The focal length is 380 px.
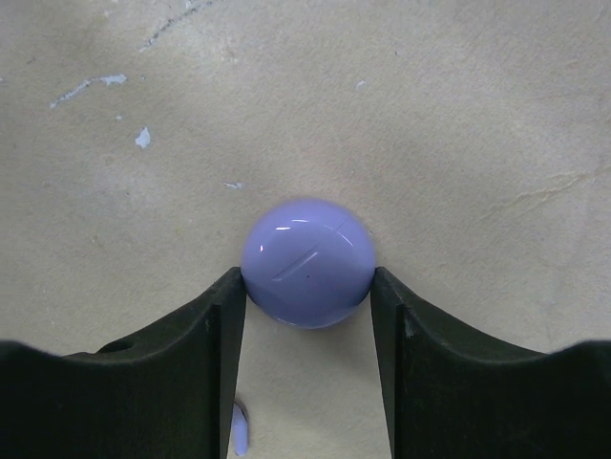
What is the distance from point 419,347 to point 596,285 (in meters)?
0.12

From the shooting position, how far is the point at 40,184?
0.14 meters

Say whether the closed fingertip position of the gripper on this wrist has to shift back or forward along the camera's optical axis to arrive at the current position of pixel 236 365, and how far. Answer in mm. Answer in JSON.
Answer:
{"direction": "back", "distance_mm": 25}

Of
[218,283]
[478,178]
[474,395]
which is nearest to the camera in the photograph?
[474,395]

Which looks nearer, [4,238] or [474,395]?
[474,395]

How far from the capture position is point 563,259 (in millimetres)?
152

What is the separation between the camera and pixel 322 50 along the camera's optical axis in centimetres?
13.0

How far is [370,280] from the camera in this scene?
0.454 ft

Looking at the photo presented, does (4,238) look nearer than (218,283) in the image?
No

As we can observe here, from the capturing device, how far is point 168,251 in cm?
15.1

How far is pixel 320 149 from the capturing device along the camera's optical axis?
139 mm

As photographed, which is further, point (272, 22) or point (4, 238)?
point (4, 238)

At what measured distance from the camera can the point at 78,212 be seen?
146 millimetres

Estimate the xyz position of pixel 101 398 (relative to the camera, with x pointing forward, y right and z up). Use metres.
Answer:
(0.051, -0.029, -0.023)

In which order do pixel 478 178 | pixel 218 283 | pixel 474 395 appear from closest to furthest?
pixel 474 395 → pixel 218 283 → pixel 478 178

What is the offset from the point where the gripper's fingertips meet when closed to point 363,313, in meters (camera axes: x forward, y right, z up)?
(0.009, 0.023, -0.017)

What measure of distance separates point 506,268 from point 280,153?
10.3cm

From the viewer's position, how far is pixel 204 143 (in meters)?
0.14

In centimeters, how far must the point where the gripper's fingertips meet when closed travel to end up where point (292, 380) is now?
5.4

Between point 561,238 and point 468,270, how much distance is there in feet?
0.13

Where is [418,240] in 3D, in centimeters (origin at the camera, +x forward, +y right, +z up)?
(15.0, 4.3, -0.2)

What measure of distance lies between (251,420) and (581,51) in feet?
0.66

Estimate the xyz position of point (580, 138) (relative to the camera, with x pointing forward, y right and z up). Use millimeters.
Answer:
(138, 101, 36)

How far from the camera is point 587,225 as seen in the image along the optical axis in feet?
0.49

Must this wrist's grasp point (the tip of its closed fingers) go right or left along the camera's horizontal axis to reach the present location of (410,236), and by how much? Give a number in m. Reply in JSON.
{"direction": "right", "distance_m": 0.041}

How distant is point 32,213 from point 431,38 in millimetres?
164
